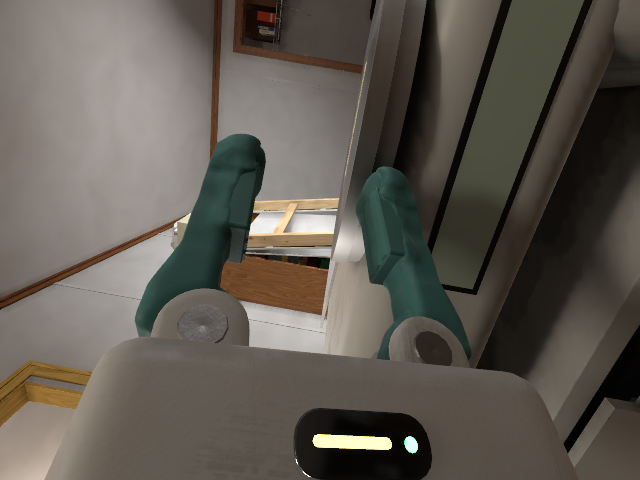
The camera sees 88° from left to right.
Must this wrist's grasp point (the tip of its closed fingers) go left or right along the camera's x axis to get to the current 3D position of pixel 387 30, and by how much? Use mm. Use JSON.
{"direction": "right", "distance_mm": 27}

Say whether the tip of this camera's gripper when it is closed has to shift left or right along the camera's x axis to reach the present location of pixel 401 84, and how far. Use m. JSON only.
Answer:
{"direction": "right", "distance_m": 0.033}

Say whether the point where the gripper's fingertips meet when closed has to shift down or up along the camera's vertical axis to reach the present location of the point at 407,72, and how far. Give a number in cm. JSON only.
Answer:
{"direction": "up", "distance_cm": 4.1}

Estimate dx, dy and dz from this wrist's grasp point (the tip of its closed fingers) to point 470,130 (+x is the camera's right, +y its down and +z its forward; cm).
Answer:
(6.3, -2.2, 1.2)

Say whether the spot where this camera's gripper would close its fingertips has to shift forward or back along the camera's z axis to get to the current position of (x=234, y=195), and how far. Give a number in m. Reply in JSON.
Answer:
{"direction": "back", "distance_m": 0.029}

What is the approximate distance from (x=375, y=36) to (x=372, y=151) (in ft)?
0.28

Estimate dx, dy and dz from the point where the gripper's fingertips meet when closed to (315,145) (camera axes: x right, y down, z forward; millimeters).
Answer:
(-43, -921, 3162)

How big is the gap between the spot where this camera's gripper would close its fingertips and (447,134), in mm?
60

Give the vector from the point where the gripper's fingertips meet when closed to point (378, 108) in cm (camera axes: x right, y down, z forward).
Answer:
(2.5, -2.8, 0.4)

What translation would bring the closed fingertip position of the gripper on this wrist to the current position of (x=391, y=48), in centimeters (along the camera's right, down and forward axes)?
(2.9, -4.9, 0.1)

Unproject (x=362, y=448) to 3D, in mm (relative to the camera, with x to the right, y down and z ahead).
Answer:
(5, 27, 42)

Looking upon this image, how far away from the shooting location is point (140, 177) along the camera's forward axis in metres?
2.50

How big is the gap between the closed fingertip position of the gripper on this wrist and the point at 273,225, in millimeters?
2298

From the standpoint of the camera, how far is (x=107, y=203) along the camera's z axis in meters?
2.25

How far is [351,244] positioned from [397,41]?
8.9 centimetres

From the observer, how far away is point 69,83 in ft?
5.94

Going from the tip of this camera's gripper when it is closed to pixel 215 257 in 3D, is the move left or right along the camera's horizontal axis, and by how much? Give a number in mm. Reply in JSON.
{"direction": "left", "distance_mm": 22}

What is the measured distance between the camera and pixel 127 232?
2495mm

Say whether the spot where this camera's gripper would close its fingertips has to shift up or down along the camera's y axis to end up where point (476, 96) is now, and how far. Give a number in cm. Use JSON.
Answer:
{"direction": "up", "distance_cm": 3.4}

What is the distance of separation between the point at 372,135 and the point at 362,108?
44 millimetres
